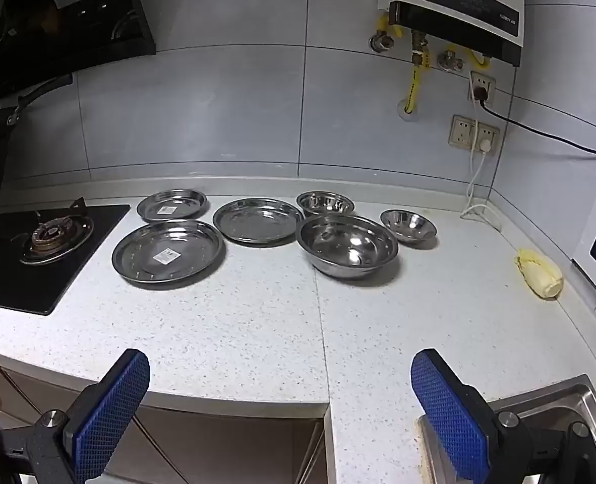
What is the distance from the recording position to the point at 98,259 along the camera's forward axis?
0.494m

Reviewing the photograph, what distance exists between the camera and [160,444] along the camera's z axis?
1.418 ft

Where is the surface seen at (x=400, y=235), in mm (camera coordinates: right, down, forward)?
(210, -14, 613)

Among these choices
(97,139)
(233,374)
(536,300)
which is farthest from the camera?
(97,139)

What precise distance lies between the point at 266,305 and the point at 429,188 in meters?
0.580

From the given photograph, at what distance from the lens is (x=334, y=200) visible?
696 mm

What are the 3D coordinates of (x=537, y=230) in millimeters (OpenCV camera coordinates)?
(582, -38, 586)

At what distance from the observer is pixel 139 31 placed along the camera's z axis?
1.530 feet

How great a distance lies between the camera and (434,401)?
8.5 cm

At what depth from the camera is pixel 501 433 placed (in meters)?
0.057

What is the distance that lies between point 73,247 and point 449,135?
0.907m

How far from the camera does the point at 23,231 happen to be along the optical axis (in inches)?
21.94

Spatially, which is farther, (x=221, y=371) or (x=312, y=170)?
(x=312, y=170)

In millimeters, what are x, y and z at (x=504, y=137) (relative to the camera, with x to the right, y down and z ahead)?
(583, -301, 692)

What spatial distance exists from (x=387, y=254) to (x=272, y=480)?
561 millimetres

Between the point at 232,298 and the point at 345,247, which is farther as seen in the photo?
the point at 345,247

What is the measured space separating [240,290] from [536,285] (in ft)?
1.909

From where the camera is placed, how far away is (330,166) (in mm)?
743

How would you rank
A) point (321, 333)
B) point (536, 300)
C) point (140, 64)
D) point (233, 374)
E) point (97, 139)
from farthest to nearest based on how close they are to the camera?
point (97, 139)
point (140, 64)
point (536, 300)
point (321, 333)
point (233, 374)

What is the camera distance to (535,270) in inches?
19.91

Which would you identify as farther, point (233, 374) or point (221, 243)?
point (221, 243)

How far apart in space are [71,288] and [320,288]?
16.68 inches

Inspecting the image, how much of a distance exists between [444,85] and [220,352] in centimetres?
74.8
